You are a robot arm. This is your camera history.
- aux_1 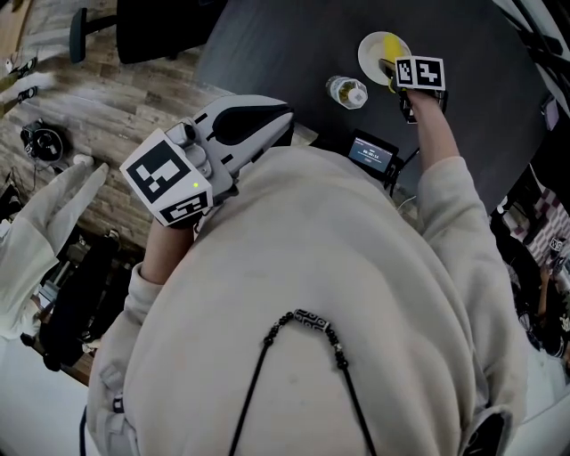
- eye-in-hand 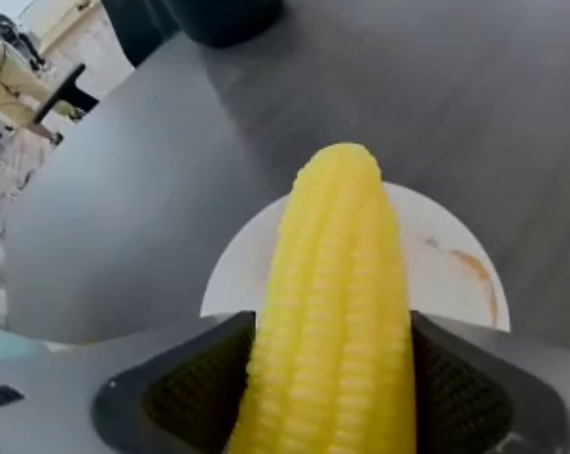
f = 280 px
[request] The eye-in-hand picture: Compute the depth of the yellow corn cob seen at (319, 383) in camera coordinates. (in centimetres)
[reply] About 7.3 centimetres
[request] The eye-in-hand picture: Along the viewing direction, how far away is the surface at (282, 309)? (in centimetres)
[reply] About 8.7 centimetres
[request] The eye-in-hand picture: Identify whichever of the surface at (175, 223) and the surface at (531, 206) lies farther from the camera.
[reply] The surface at (175, 223)
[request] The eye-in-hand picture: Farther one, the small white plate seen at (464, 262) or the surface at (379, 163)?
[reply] The surface at (379, 163)
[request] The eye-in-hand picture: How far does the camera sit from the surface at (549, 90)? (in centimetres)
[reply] About 13.7 centimetres
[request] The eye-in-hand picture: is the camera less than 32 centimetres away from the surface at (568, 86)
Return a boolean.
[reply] True
